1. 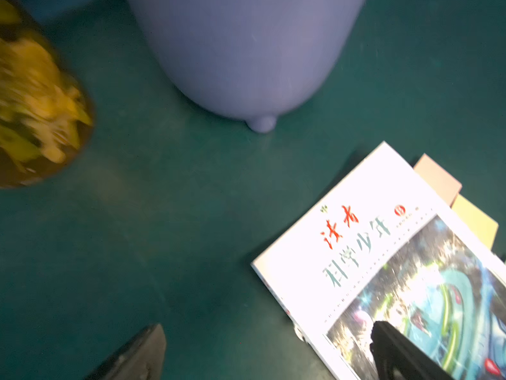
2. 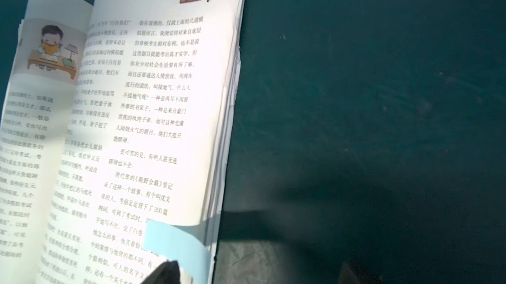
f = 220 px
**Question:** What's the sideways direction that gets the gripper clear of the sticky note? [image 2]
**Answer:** right

